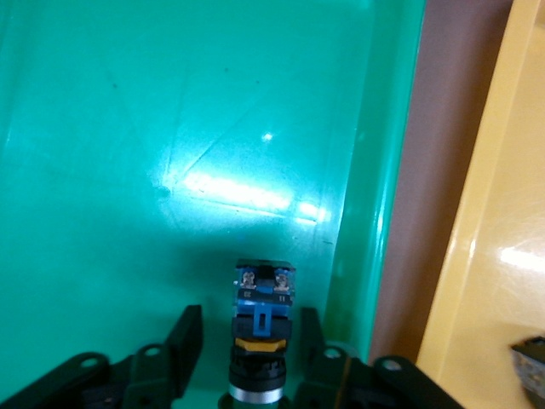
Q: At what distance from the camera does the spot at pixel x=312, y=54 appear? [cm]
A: It's about 20.1cm away.
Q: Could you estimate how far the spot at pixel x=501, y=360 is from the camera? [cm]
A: Roughly 20.0cm.
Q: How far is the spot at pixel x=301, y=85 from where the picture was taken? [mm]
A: About 200mm.
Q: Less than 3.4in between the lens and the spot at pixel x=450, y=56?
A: No
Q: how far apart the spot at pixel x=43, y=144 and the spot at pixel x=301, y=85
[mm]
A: Just about 154mm.
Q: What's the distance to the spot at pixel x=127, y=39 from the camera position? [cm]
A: 19.3cm from the camera.
